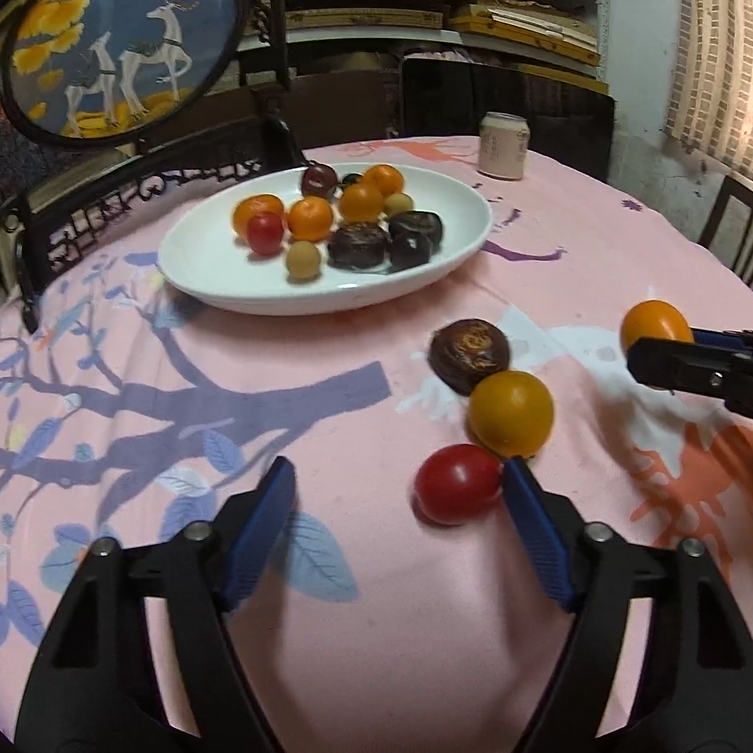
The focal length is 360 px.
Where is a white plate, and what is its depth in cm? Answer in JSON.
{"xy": [455, 255], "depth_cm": 18.7}
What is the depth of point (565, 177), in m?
0.441
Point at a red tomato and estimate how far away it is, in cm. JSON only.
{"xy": [458, 483], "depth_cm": 11.3}
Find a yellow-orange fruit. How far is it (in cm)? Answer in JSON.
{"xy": [510, 413], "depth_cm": 12.9}
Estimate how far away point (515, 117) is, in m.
0.367
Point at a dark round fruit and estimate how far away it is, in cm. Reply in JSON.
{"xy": [469, 355], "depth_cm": 16.2}
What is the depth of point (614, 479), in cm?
13.4
